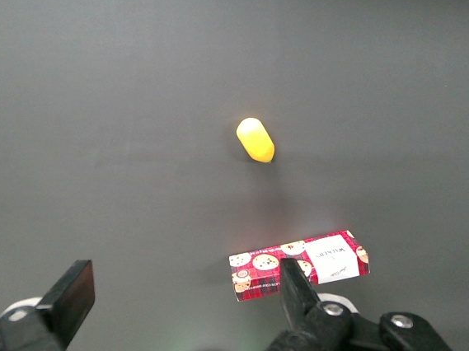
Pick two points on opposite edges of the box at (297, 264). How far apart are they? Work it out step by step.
Real size ≈ 25.4 cm
Opposite edges: (232, 278), (364, 250)
Size in pixels = √((364 - 232)² + (278 - 250)²) = 135 px
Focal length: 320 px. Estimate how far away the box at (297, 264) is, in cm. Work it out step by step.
Distance = focal length · real size / size in pixels = 320 · 25.4 / 135 = 60.2 cm
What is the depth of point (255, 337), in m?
0.671
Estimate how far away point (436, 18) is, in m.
0.537
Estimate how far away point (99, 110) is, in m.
0.570
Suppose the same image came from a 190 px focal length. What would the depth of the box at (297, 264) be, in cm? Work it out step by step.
Distance = focal length · real size / size in pixels = 190 · 25.4 / 135 = 35.7 cm
